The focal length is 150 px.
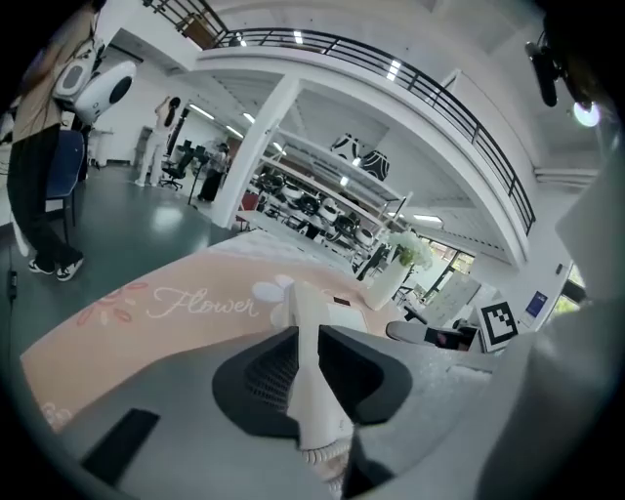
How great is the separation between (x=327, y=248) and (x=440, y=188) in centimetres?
256.9

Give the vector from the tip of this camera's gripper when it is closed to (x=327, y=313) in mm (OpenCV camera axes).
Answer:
(13, 28, 72)

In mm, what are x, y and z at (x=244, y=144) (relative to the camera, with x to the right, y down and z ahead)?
(-846, -1368, 1536)

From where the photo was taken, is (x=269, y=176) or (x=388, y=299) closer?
(x=388, y=299)

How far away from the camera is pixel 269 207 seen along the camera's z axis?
3053 millimetres

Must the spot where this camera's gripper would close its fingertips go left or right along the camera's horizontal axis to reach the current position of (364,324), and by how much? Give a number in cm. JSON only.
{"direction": "right", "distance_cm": 9.1}

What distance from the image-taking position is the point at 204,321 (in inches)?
6.53

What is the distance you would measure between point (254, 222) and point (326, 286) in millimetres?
1839

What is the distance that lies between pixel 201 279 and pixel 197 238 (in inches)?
65.97

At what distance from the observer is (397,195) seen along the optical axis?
1597mm

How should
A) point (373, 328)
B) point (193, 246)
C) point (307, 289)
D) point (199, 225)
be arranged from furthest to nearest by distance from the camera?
point (199, 225) → point (193, 246) → point (373, 328) → point (307, 289)

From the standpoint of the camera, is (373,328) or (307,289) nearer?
(307,289)

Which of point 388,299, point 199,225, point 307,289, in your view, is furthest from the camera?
point 199,225

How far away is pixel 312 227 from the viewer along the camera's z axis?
2.62 m

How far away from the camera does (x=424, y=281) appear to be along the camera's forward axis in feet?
12.73

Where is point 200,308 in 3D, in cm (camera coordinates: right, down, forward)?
(-16.3, 8.4, 17.9)

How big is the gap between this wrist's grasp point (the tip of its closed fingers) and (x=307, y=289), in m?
0.09

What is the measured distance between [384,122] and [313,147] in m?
0.99

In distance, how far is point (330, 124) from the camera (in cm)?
255.0

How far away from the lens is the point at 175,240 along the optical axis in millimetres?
1220

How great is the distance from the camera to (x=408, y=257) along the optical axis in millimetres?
367

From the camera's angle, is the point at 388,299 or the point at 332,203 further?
the point at 332,203

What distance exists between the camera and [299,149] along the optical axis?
2096 mm

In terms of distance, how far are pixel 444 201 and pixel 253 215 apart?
3.78 metres

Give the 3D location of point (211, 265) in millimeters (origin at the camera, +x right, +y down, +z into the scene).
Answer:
(-207, 29, 271)

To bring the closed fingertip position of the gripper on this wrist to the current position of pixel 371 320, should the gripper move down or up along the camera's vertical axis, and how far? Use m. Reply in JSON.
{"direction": "down", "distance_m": 0.150}

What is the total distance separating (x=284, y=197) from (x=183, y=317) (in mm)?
1833
